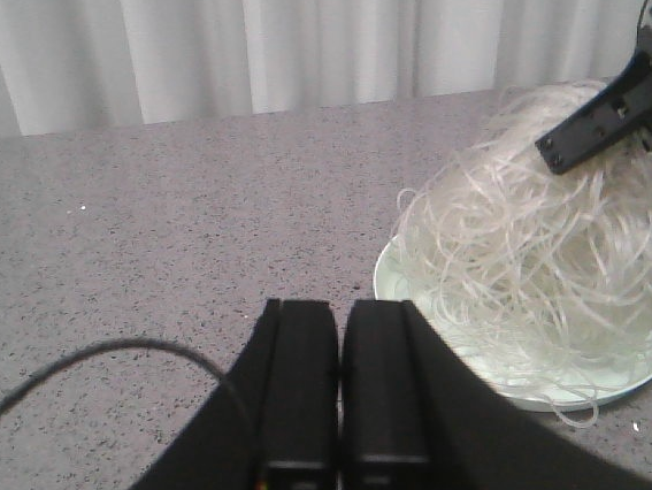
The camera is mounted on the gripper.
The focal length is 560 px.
**Question:** For this photo, is pixel column 595, row 75 or pixel column 590, row 327 closer to the camera?
**Answer:** pixel column 590, row 327

**Question:** From this vantage point, how far off is pixel column 383, row 259? Give it in centimetres.
**Answer:** 39.6cm

**Question:** In this picture, how far from the camera is pixel column 189, row 483? Give it in centimetres.
**Answer:** 6.3cm

**Question:** which one closer to camera, pixel column 629, row 446 or pixel column 196, row 319?
**Answer:** pixel column 629, row 446

